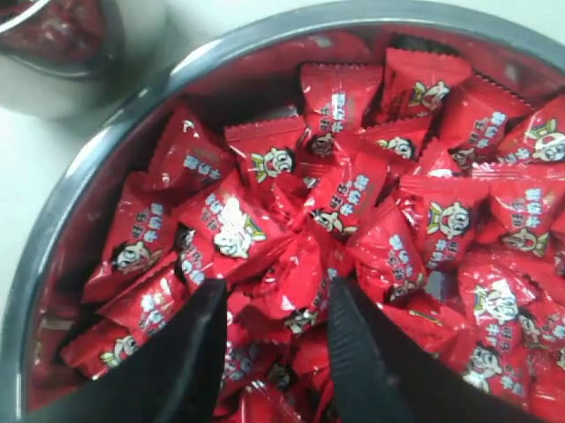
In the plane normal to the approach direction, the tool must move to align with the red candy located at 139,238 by 4.6 centimetres to the left and 0.7 centimetres up.
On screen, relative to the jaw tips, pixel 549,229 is higher.
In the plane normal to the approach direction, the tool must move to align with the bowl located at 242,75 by 1.2 centimetres to the left and 5.8 centimetres up.
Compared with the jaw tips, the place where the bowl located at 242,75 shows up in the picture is higher.
